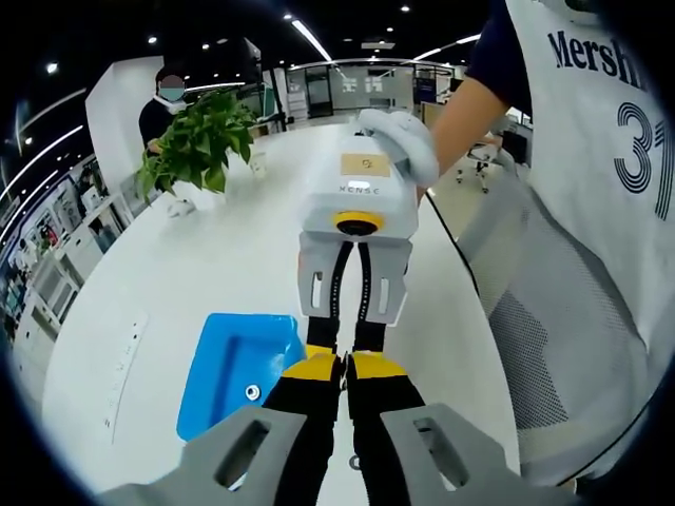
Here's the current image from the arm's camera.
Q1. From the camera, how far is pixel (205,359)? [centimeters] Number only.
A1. 20.8

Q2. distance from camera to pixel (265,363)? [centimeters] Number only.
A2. 24.2

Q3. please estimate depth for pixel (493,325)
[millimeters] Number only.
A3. 279

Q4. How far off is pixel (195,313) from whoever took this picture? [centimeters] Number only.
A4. 30.5

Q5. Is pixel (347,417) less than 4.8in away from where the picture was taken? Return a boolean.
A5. False

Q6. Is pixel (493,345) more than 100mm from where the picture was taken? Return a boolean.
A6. True

